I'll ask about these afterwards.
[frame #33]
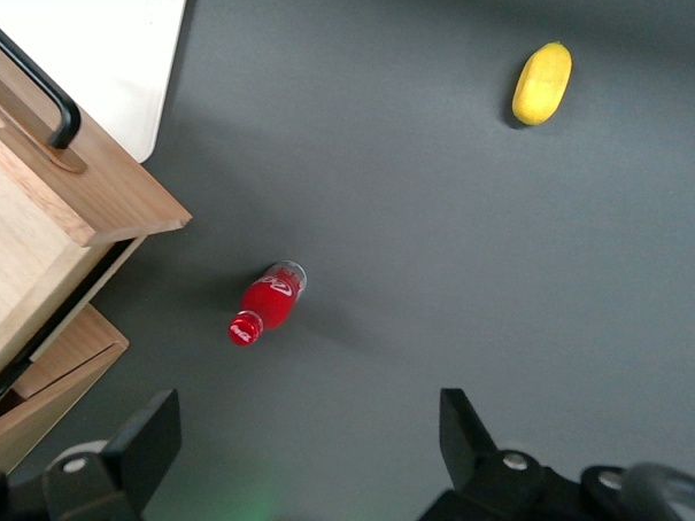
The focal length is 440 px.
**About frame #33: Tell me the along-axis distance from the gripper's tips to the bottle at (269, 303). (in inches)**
11.7

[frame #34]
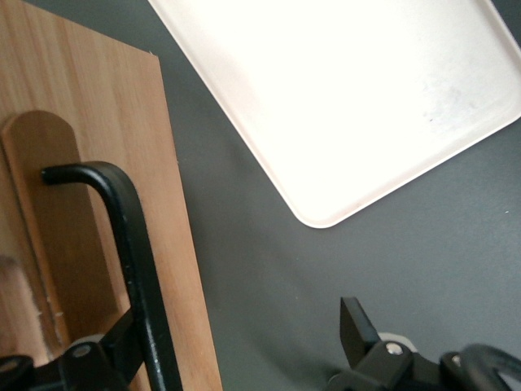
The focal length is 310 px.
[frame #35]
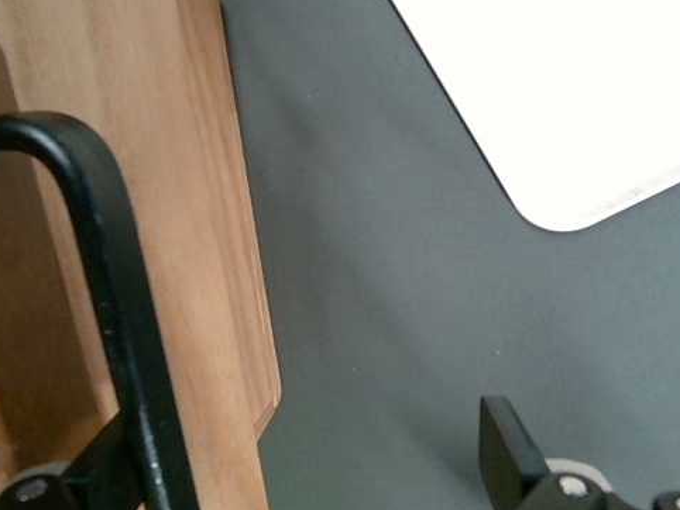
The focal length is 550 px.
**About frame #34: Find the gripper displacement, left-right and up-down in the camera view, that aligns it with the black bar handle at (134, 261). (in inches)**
left by 1.5; up by 1.3

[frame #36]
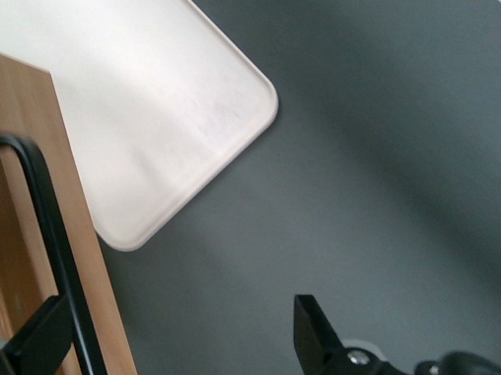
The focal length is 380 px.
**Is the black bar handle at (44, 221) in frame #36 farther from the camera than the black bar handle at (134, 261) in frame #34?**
yep

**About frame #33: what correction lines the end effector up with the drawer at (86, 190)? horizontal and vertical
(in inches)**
left by 5.7; up by 2.9

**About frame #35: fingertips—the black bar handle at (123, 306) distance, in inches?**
2.6

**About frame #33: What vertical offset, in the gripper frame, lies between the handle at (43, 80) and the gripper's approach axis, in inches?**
up by 5.5

